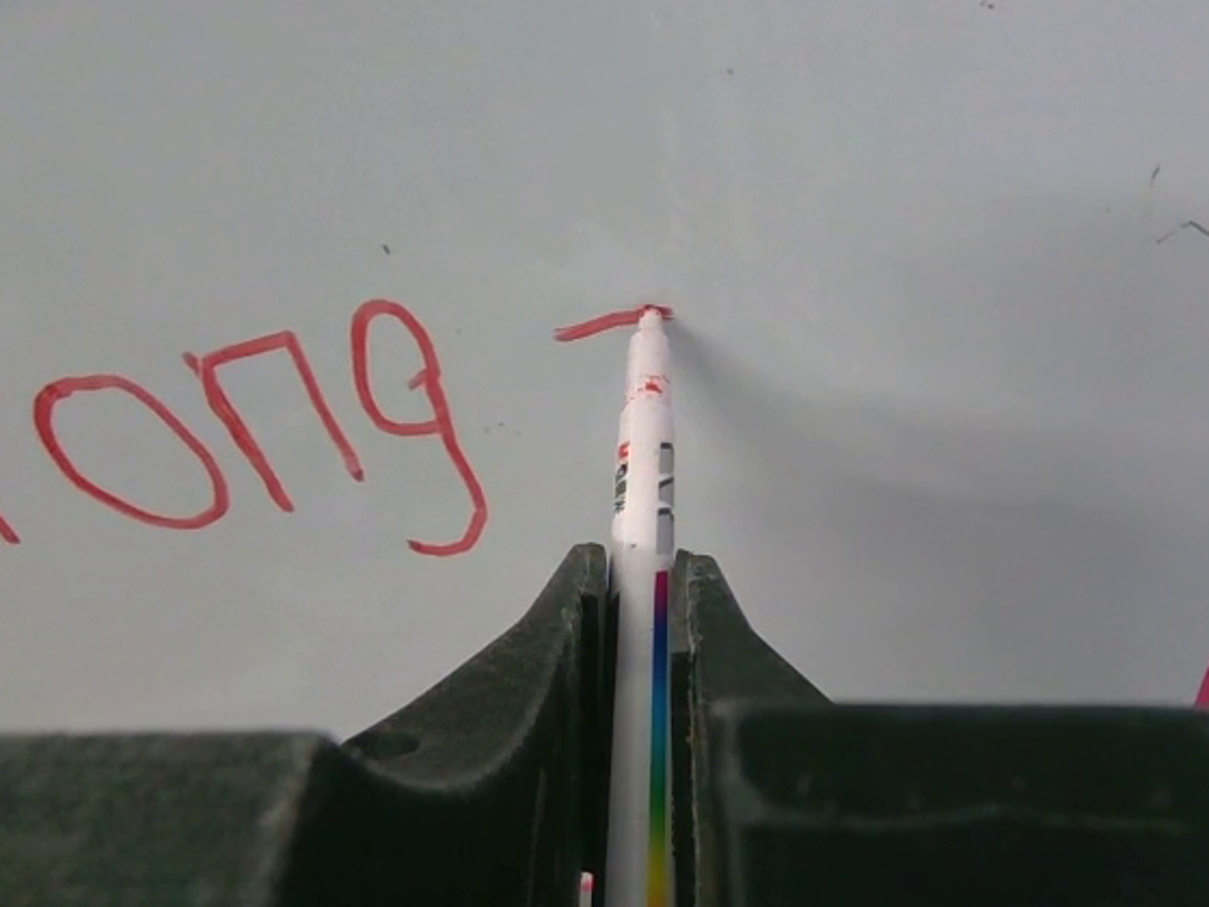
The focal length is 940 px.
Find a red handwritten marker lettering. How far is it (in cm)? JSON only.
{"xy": [102, 383], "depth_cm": 18.4}
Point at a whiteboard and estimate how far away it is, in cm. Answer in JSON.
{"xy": [979, 178], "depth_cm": 18.5}
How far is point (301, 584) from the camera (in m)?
0.221
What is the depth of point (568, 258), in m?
0.182
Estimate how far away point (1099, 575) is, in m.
0.263
